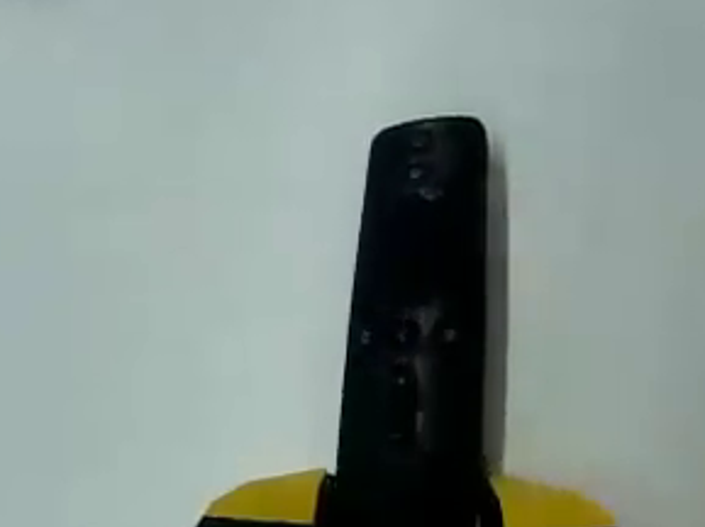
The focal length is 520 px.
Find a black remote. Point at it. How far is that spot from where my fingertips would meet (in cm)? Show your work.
Where the fingertips would meet: pixel (397, 405), depth ≈ 12.4 cm
Black remote: pixel (403, 489), depth ≈ 10.2 cm
Forward = object depth − fingertip depth = 10.2 − 12.4 = -2.2 cm
Right of the fingertips ≈ 0.2 cm
Down from the fingertips ≈ 1.2 cm
Distance = √(forward² + right² + down²) = √((-2.2)² + 0.2² + 1.2²) = 2.5 cm
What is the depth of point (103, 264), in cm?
18.5
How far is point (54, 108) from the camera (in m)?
0.233
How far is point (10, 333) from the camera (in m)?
0.182
